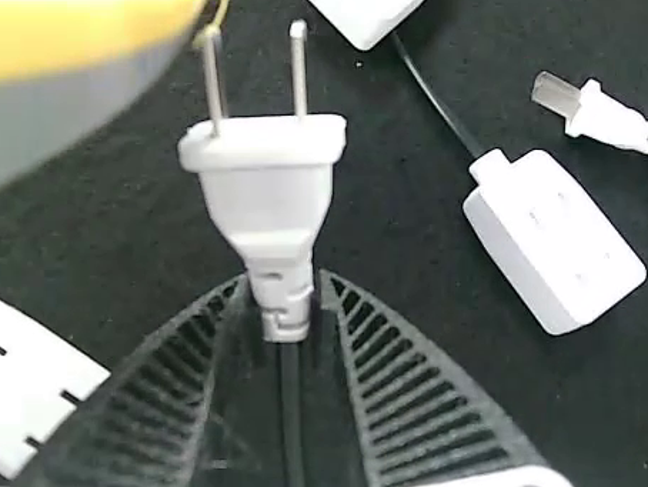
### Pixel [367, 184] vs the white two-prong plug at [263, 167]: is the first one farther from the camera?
yes

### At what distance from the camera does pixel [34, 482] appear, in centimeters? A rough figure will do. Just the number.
8

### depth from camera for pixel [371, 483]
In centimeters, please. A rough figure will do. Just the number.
8

